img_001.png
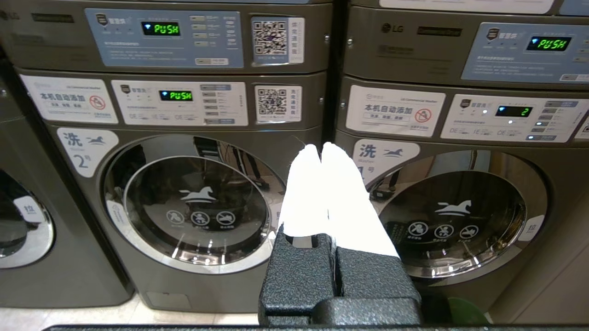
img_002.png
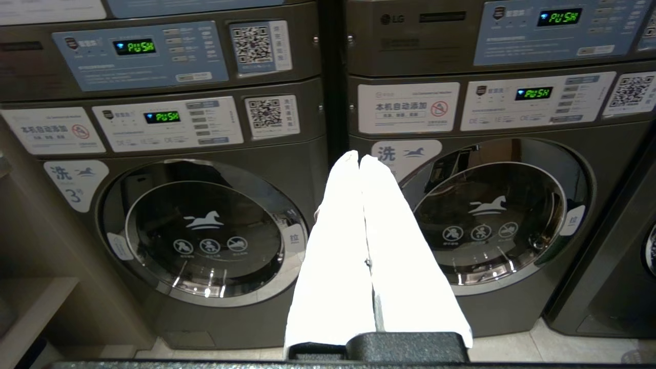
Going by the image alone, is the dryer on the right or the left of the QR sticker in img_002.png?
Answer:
right
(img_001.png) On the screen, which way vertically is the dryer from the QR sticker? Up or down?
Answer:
down
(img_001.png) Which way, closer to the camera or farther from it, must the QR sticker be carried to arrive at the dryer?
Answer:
farther
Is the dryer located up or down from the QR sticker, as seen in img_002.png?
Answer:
down
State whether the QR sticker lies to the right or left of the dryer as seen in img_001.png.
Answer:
right
